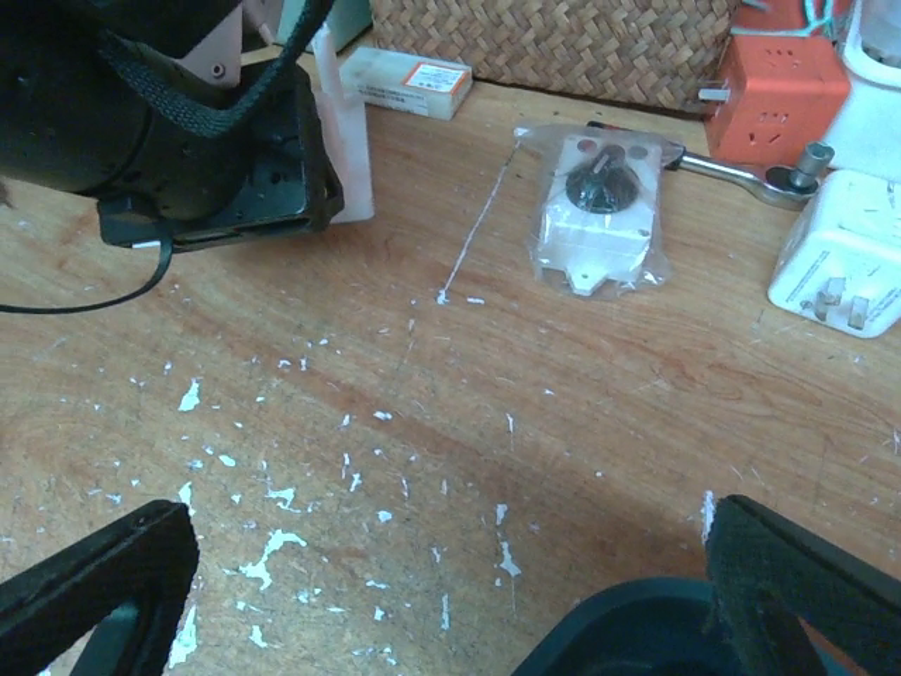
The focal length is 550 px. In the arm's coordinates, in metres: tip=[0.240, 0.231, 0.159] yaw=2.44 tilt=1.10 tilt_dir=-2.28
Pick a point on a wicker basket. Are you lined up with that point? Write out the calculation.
Wicker basket: at (649, 52)
Where the gripper would land, going straight down: (458, 638)
Offset right in the picture ~ 0.130 m
Offset up in the picture ~ 0.333 m
Picture right, in the arm's axes = (cos(yaw), sin(yaw)) = (cos(2.44), sin(2.44)) = (-0.764, 0.645)
Picture up, in the arm's axes = (-sin(yaw), cos(yaw)) = (-0.645, -0.764)
Move = offset right * picture right + offset up * picture up = 0.130 * (-0.764, 0.645) + 0.333 * (-0.645, -0.764) = (-0.314, -0.171) m
Target = tip + move = (0.240, 0.231) + (-0.314, -0.171) = (-0.074, 0.060) m
Length of the move = sqrt((-0.314)**2 + (-0.171)**2) = 0.358 m
Lined up (within 0.02 m)? 0.358 >= 0.02, so no
